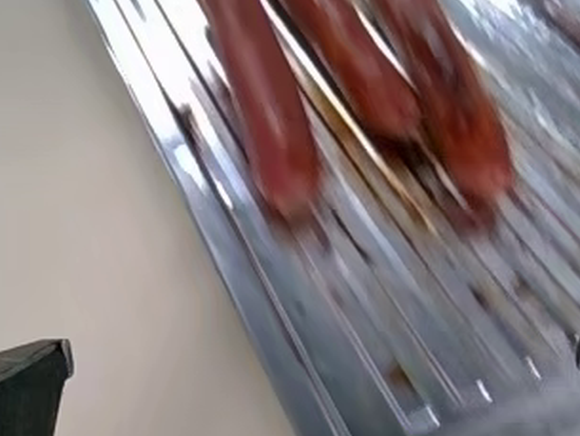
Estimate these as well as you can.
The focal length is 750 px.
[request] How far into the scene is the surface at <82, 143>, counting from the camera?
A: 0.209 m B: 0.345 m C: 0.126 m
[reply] A
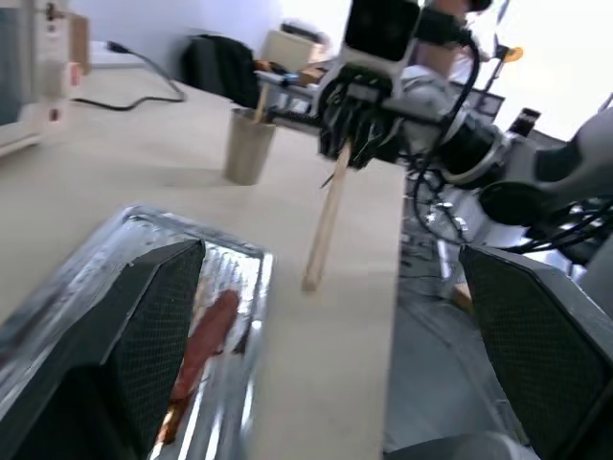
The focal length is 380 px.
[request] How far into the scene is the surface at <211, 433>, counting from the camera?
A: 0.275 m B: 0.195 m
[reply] B
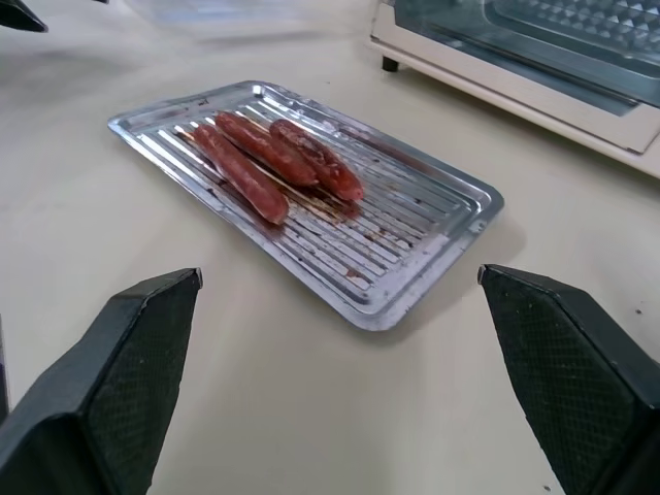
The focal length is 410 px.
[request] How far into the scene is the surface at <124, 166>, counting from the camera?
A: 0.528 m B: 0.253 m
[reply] B
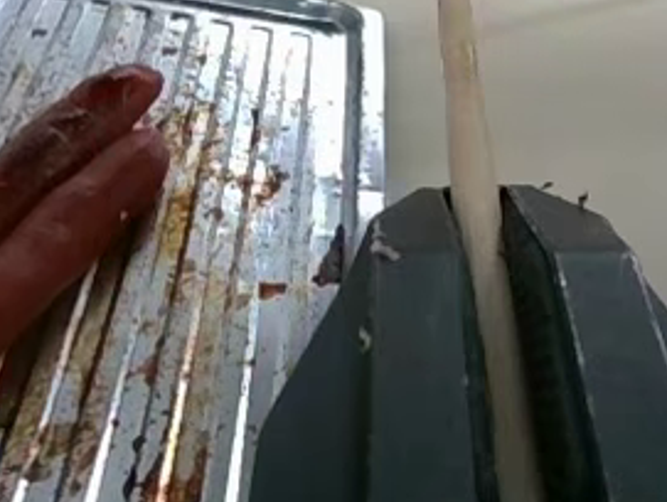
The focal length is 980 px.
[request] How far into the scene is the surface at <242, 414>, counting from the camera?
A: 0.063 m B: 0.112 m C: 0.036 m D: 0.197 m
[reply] D
